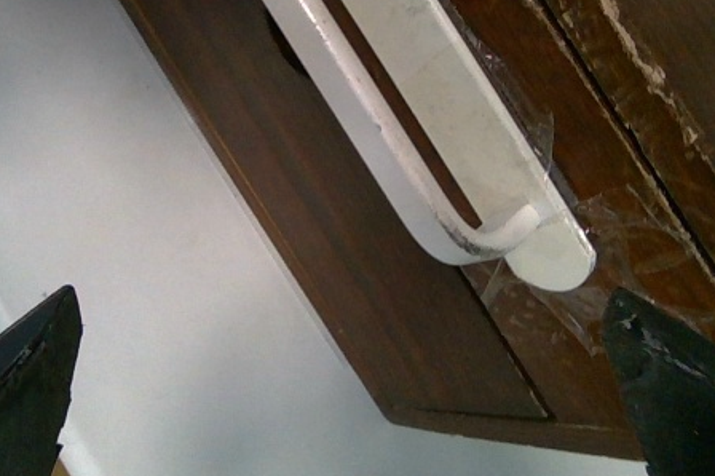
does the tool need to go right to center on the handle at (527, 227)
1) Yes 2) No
1) Yes
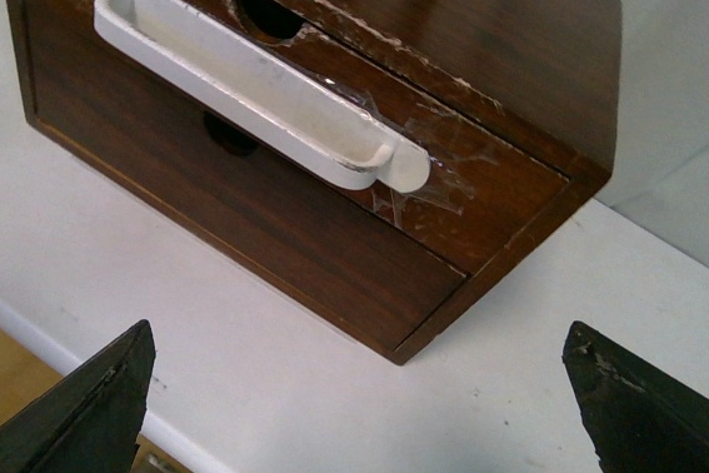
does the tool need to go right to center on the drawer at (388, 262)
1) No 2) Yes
2) Yes
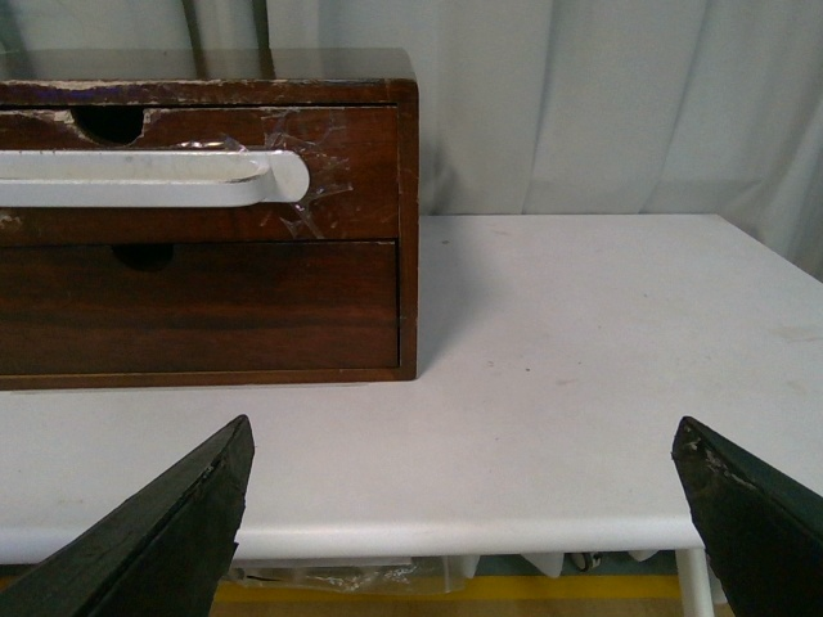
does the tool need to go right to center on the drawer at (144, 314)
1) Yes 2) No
2) No
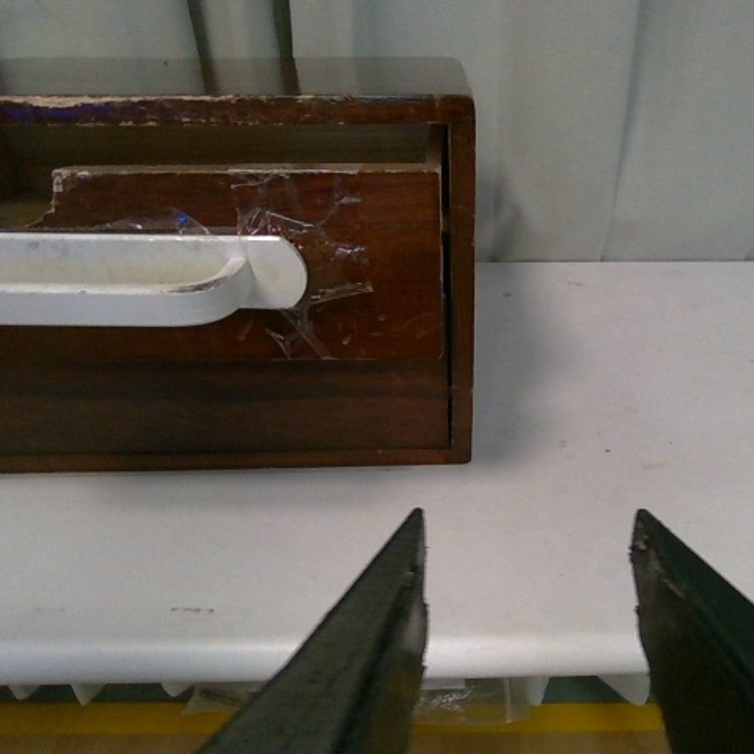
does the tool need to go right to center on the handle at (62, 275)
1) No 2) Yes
1) No
